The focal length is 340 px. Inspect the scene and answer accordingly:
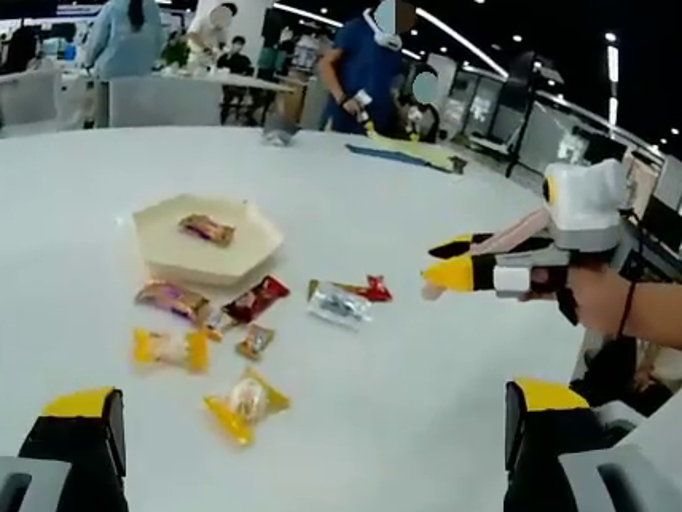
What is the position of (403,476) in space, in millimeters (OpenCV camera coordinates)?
(59, 191, 246)

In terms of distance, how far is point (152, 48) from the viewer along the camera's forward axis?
1483 mm

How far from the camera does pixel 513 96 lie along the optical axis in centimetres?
182.4

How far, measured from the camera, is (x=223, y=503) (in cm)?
18.6

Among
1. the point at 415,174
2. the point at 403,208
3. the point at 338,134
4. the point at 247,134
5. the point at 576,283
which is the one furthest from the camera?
the point at 338,134

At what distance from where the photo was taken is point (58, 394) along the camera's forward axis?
195 millimetres

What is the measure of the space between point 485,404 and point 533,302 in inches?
12.71

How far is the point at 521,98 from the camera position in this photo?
1726 millimetres

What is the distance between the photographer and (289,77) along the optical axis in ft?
14.457

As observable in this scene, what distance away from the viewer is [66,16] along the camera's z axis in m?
3.481

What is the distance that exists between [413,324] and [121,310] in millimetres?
354

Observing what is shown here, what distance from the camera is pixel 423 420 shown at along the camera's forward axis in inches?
11.98

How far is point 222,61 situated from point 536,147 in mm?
5336

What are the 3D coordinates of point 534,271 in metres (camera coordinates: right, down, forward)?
(0.162, 0.016, 0.249)

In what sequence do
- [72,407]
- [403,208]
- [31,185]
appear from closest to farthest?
[72,407] < [31,185] < [403,208]

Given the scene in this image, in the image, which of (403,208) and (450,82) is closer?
(403,208)

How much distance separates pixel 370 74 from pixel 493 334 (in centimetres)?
139.8

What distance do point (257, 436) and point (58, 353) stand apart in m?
0.204

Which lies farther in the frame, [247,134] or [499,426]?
[247,134]

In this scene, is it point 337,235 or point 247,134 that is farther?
point 247,134

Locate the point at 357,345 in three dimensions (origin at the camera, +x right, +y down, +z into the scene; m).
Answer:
(0.020, 0.101, 0.375)

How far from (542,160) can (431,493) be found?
636.4 centimetres

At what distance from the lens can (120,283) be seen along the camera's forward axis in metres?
0.335
